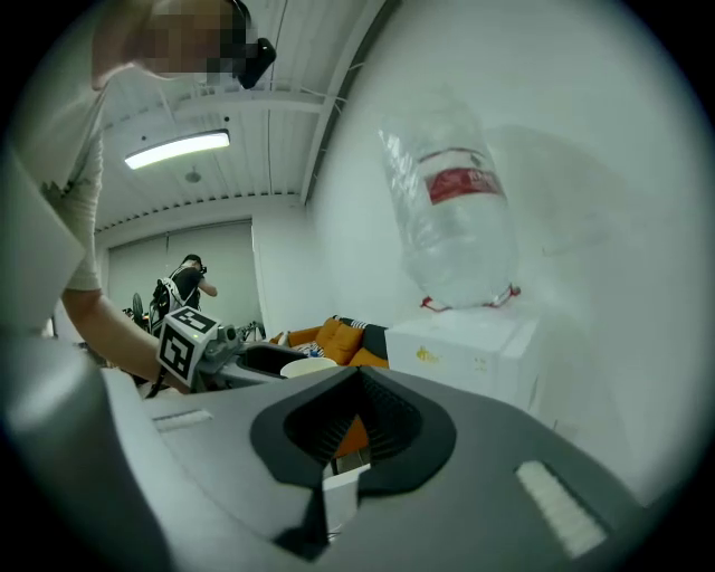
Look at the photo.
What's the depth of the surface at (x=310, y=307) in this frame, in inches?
about 108.0 inches
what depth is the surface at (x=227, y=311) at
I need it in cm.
about 245.9 centimeters
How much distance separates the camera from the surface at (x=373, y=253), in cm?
about 115.0 centimeters
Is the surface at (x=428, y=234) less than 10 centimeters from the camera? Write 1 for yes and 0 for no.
0
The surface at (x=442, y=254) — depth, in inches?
about 10.8 inches
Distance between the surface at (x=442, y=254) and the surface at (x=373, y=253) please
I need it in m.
about 0.890 meters
